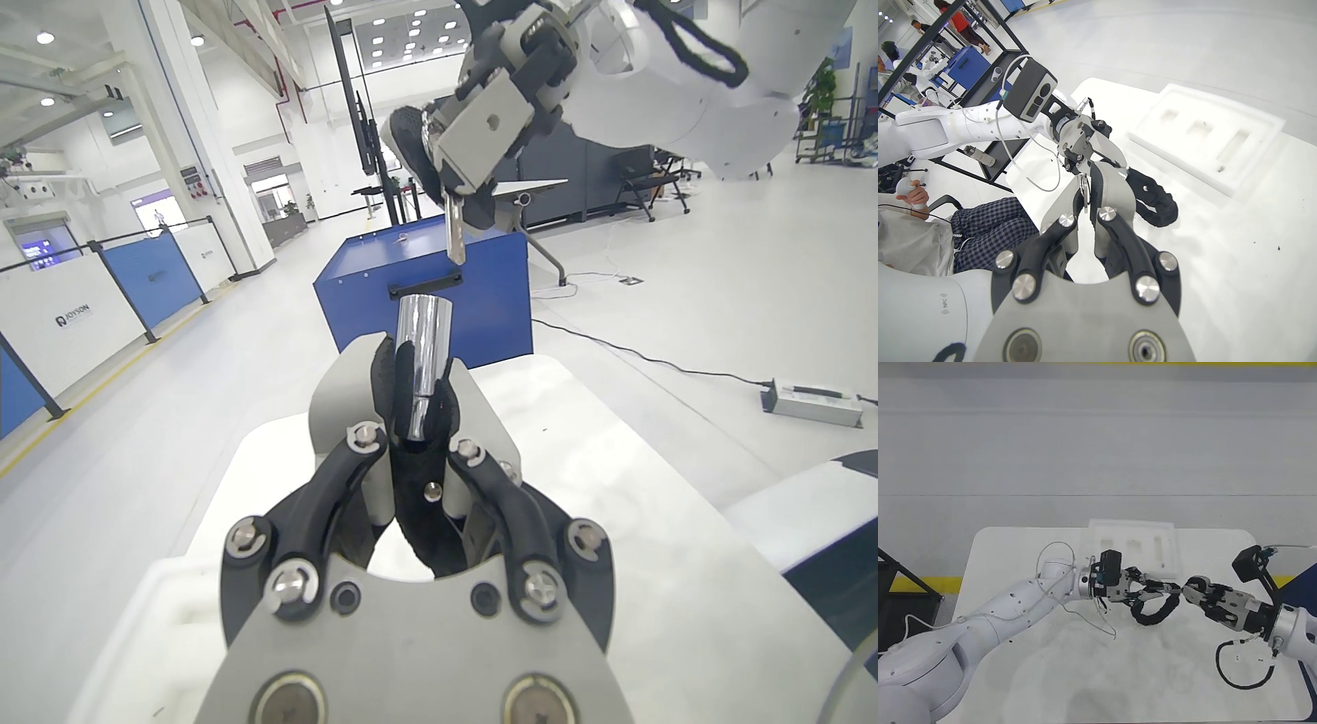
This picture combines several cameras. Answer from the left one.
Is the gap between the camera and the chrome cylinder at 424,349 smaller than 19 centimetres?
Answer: Yes
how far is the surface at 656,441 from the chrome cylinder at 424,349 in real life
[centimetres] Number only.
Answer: 135.0
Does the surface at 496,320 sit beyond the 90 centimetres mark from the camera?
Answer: No
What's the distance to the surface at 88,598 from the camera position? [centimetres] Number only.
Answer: 102.0
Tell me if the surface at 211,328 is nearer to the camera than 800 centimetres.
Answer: Yes
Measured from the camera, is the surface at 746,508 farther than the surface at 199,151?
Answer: No
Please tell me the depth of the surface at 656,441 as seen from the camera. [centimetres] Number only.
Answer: 113.8
